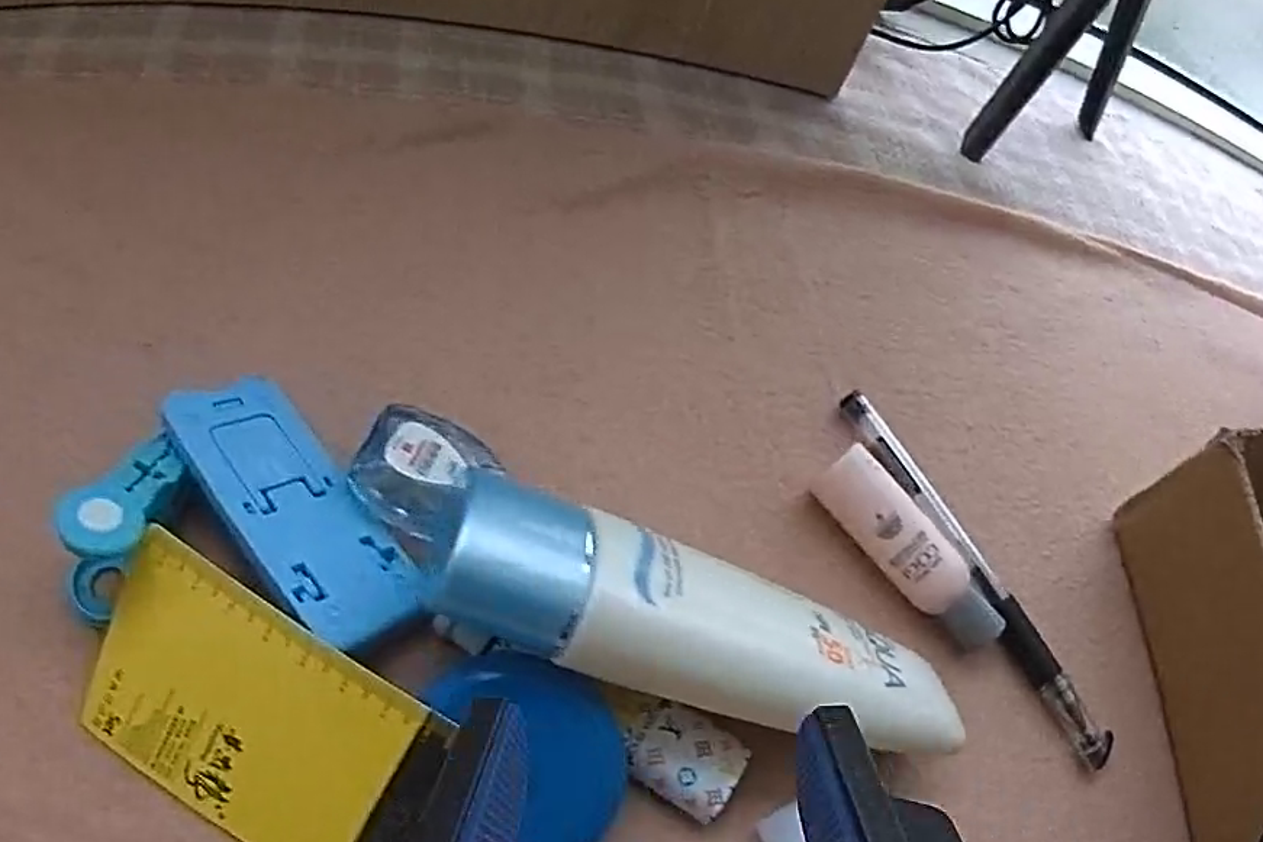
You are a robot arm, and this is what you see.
1. If you stood in front of the camera, facing it, which way, right or left, would you turn your head to look straight at the cardboard box at (1249, 596)?
1) right
2) left
2
2. Zoomed in at the bottom of this image and scrolling up, which of the sunscreen tube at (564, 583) or the blue disc comes into view first?
1) the blue disc
2) the sunscreen tube
1
3. Sorting by position in the frame with the highest in the image listed first, which of the sunscreen tube or the blue disc comes first?
1) the blue disc
2) the sunscreen tube
2
